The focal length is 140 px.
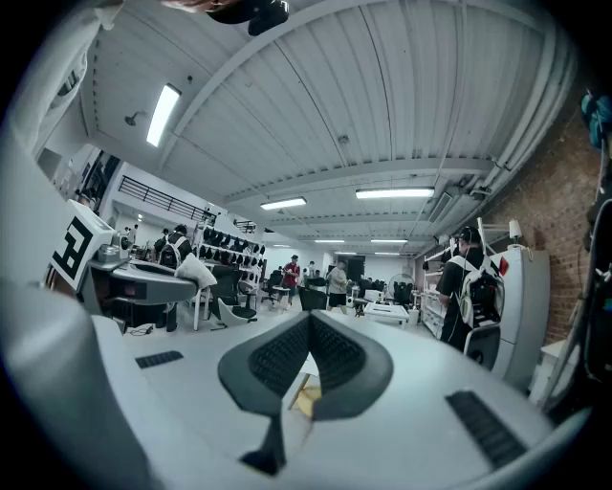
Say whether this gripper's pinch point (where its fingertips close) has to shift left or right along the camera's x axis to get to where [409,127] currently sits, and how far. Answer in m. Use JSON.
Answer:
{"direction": "right", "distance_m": 1.147}

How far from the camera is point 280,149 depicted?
1933 millimetres

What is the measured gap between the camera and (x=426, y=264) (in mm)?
3341

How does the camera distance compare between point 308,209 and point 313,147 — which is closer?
point 313,147

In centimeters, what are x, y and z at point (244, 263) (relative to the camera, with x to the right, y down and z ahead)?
(-189.4, 63.6, 380.8)

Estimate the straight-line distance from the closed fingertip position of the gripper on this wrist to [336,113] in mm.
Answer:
1907

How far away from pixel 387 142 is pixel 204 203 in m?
9.499

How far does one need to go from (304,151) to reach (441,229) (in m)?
4.539

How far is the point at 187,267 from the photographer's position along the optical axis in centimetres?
14.4

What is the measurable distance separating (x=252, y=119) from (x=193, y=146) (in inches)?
51.56

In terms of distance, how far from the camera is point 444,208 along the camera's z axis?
82.40 inches

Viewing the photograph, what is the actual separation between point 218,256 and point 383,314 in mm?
3520

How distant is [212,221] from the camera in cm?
844.0

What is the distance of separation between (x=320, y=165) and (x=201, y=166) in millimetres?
2403

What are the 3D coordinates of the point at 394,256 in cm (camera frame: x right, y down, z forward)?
(318.0, 61.4, 509.3)

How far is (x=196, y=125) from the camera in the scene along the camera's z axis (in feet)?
4.565

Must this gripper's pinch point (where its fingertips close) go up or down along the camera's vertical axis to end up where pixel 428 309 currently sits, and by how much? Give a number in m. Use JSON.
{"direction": "down", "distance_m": 1.647}

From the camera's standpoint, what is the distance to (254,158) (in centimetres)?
213.9

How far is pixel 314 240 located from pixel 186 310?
13.516 feet

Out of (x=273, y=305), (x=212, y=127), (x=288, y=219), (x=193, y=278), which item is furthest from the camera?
(x=288, y=219)

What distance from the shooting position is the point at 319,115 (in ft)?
4.373

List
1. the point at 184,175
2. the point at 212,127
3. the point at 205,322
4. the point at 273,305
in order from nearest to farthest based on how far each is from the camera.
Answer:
the point at 212,127 → the point at 205,322 → the point at 184,175 → the point at 273,305

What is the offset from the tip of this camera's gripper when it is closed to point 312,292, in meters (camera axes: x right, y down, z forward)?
(0.013, 0.594, 1.650)

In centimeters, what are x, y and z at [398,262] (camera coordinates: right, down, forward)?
(329.5, 82.7, 498.9)

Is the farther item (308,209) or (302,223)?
(302,223)

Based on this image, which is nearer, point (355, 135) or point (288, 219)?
point (355, 135)

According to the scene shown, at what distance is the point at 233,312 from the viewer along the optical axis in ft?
5.401
